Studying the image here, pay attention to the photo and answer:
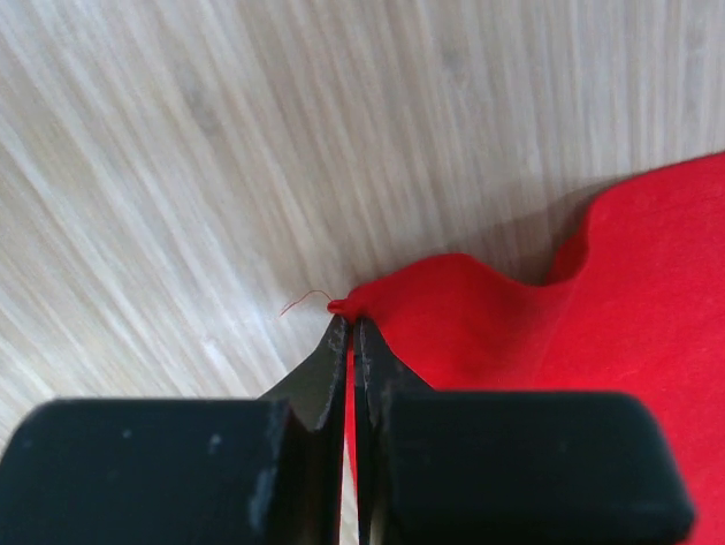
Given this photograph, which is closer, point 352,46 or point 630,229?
point 352,46

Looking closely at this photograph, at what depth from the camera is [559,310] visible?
0.165m

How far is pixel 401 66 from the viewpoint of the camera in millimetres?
122

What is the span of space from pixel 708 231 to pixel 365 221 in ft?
0.402

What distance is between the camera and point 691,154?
0.471 feet

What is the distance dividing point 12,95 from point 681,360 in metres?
0.250

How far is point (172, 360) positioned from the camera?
15.8 centimetres

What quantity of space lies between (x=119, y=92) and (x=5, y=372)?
0.106m

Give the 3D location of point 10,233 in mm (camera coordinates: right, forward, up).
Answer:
(-103, 131, 11)

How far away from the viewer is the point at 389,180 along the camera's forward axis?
13.7 cm

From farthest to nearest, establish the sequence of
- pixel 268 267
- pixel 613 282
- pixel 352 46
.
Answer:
pixel 613 282 > pixel 268 267 > pixel 352 46

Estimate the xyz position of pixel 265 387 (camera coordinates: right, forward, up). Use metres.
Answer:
(-0.036, 0.168, -0.043)

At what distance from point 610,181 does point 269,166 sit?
4.25 inches

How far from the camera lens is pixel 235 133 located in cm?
12.5

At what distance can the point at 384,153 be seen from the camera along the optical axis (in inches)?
5.23

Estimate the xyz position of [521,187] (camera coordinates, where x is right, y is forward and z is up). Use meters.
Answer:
(0.050, 0.142, 0.027)

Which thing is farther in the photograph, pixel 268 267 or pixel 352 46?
pixel 268 267

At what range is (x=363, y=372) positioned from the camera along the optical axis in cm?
10.0

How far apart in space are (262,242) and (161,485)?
0.115 meters

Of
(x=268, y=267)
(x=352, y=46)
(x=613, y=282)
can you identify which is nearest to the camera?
(x=352, y=46)

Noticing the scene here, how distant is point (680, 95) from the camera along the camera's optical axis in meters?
0.134

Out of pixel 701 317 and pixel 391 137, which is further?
pixel 701 317

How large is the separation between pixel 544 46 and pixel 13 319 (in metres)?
0.182
